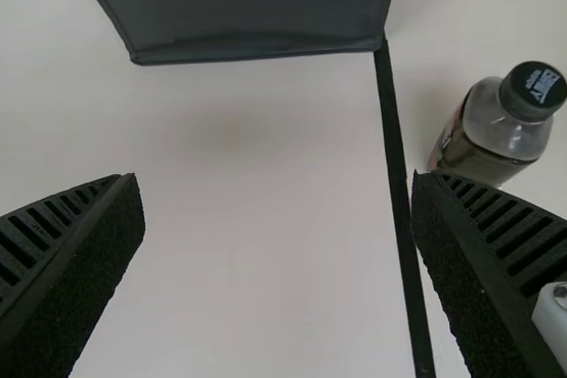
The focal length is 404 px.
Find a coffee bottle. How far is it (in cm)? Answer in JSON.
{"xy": [481, 131], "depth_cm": 29.5}
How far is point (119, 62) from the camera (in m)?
0.473
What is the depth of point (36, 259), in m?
0.077
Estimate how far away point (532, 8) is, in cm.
50.0
